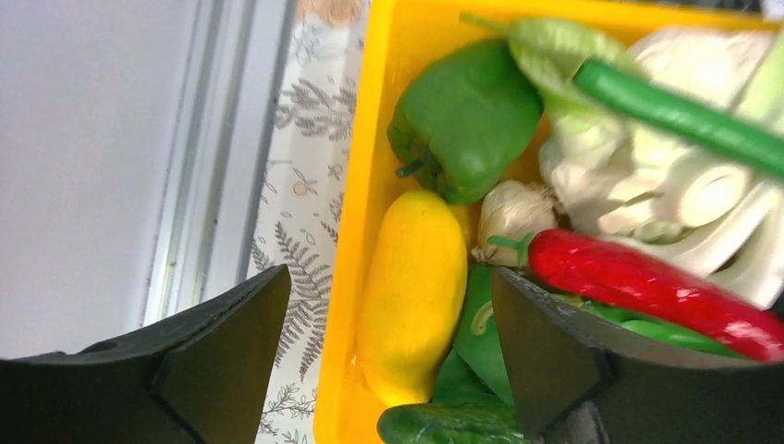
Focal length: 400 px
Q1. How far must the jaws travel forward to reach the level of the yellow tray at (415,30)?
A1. Approx. 5.2 inches.

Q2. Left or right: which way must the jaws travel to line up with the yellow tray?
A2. Right.

